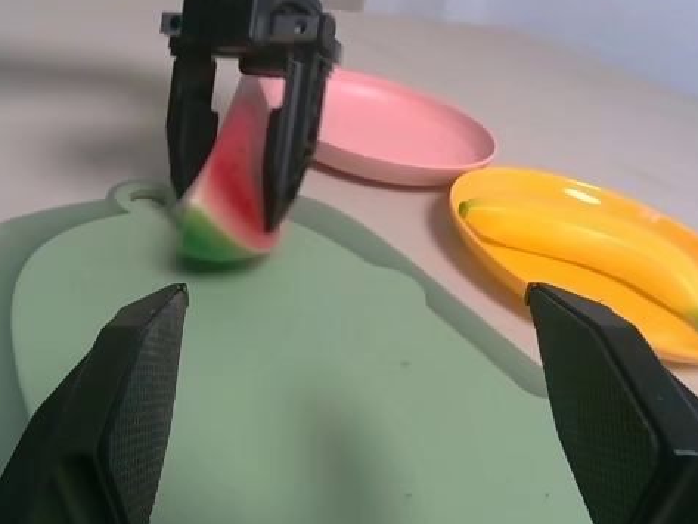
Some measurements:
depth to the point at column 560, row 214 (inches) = 14.8
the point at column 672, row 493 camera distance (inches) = 3.2
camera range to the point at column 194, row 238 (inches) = 9.9
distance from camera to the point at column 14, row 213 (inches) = 11.4
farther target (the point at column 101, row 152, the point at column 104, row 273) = point at column 101, row 152
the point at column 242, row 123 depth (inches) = 11.2
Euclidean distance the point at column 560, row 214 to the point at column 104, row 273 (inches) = 10.8
